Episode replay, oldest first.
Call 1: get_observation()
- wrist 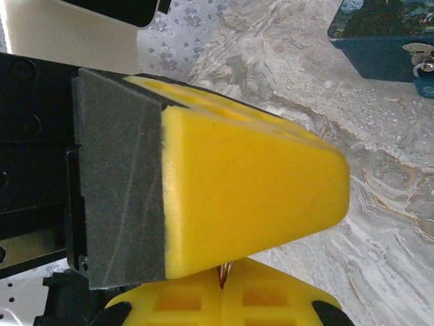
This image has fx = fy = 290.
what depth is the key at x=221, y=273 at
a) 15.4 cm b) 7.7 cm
b) 7.7 cm
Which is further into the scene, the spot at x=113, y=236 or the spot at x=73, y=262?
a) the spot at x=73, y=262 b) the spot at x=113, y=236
a) the spot at x=73, y=262
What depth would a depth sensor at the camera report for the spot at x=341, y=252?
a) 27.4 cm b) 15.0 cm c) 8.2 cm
a) 27.4 cm
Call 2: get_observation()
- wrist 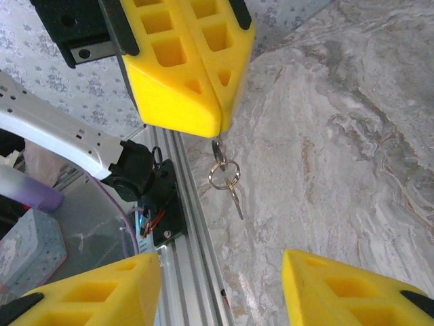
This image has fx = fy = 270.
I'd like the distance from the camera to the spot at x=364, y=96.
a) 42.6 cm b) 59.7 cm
a) 42.6 cm
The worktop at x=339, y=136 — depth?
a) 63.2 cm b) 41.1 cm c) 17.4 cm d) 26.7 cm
b) 41.1 cm
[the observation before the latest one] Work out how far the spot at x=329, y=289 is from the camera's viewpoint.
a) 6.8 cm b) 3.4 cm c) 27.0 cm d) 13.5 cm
c) 27.0 cm
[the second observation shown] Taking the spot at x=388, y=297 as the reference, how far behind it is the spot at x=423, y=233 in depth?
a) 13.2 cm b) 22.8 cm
b) 22.8 cm
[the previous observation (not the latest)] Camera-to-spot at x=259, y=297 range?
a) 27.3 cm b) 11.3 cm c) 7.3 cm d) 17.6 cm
c) 7.3 cm
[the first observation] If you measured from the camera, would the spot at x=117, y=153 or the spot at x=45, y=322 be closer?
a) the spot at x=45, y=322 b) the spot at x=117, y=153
b) the spot at x=117, y=153
